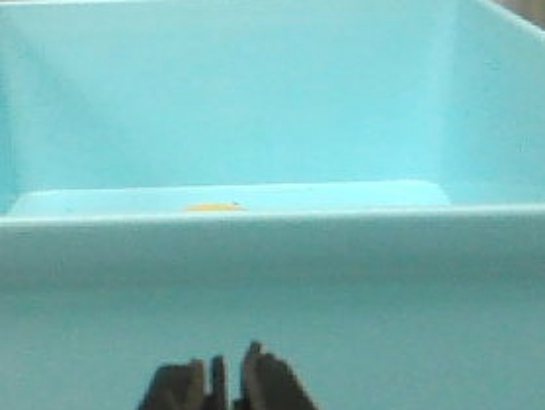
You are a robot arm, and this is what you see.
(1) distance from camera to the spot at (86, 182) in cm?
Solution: 50.1
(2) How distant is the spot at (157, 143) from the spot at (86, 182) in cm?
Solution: 4.3
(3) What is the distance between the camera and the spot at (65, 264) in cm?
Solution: 18.3
